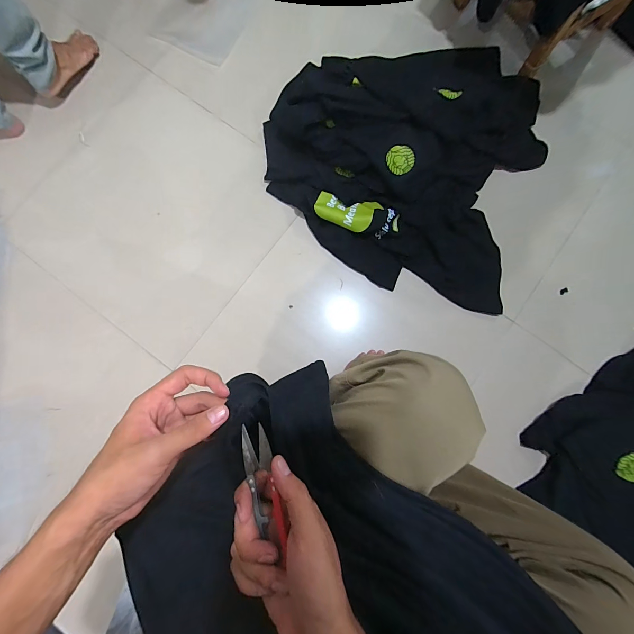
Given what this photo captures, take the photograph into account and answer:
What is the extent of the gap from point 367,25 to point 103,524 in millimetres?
1424

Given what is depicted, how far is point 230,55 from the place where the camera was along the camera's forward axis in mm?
903

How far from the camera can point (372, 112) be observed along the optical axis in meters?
0.736

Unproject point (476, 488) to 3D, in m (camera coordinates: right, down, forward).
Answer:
(0.236, 0.255, 0.459)

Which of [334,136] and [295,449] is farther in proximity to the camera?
[334,136]

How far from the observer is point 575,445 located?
70.6 cm

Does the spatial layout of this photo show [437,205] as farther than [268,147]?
No

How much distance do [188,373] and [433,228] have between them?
0.688 m

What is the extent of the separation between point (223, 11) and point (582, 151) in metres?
1.075

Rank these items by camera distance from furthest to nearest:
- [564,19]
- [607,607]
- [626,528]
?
[564,19] > [626,528] > [607,607]

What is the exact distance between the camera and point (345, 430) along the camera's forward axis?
0.945ft

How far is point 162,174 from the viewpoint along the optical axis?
0.842 metres

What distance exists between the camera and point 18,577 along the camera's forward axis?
211 mm

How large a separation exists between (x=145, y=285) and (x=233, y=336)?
0.275 m

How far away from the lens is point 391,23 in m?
0.996

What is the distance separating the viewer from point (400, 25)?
3.236ft

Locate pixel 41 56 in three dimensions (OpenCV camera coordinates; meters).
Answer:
(-0.677, -0.640, 0.757)

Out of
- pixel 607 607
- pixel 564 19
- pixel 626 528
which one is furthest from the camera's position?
pixel 564 19

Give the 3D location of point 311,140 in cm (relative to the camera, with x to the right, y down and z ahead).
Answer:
(-1.2, -43.5, 76.8)

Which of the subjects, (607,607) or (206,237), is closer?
(607,607)

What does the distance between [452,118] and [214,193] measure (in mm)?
621

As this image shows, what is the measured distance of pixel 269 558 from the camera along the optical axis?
236mm

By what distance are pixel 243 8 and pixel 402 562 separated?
1338mm
